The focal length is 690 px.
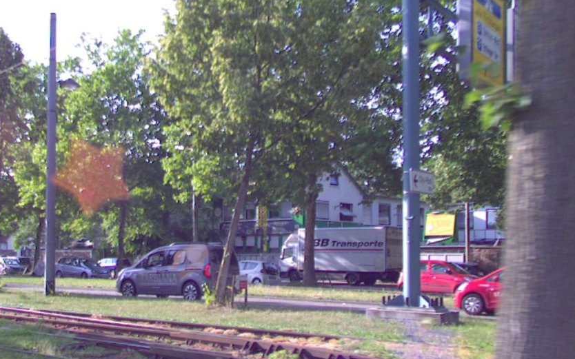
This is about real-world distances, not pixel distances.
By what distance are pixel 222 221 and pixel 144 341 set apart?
50550 millimetres

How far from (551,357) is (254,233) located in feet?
161

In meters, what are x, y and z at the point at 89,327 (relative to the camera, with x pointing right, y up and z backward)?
(-3.76, -2.74, -12.54)

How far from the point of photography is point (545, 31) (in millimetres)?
2397

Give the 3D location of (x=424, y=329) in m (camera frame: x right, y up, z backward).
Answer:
(2.41, -2.63, -12.80)

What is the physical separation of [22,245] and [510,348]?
6190 cm

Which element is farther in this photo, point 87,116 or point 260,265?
point 87,116

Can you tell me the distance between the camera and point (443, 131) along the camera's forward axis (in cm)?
2647

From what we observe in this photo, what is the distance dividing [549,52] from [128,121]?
37.1 metres

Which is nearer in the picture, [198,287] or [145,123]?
[198,287]

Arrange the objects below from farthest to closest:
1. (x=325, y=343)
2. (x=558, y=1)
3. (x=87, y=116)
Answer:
(x=87, y=116), (x=325, y=343), (x=558, y=1)

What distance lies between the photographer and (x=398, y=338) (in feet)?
37.6

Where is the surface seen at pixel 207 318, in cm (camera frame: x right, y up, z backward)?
(-176, -298, -1497)

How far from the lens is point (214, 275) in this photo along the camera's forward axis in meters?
19.9

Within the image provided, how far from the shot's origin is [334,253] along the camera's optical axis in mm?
42415

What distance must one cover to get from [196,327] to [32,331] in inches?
126

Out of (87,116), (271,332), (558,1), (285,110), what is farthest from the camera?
(87,116)

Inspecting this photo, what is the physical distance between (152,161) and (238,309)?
88.8 feet

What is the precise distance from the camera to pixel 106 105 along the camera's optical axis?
42538 millimetres

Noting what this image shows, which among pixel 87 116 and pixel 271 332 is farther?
pixel 87 116

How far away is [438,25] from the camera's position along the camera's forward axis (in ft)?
7.97

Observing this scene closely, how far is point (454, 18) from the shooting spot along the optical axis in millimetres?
2387

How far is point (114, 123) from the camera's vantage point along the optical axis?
4276 cm
